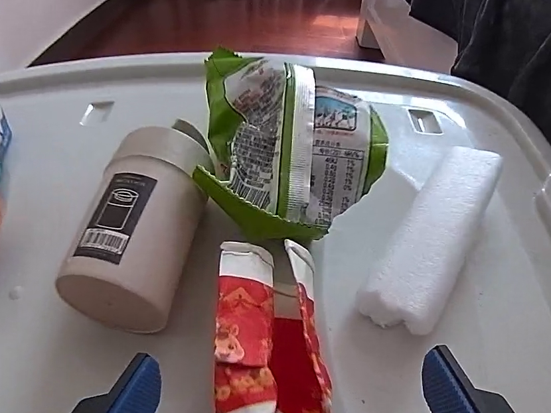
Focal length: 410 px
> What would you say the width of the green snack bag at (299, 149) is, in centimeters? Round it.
~8 centimeters
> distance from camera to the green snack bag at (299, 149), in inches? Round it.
~6 inches
